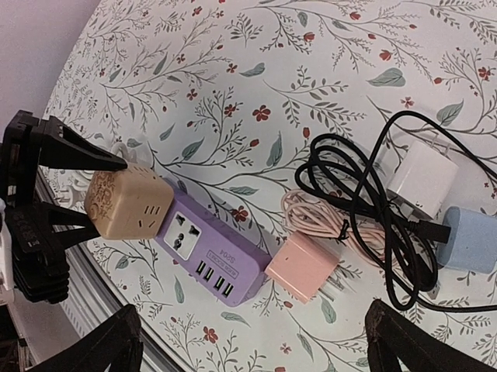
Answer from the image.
Question: If I put my fingers on the right side of the pink charger at (x=303, y=265), from the camera's view, are they between the pink charger at (x=303, y=265) and the small white charger at (x=423, y=178)?
Answer: yes

Question: If the small white charger at (x=423, y=178) were packed so it is in the same image column as the pink charger at (x=303, y=265), would that mean pushing it right?
Answer: no

Question: If the camera panned left, would the blue charger at (x=470, y=249)'s distance from the centre of the view grow?
Answer: yes

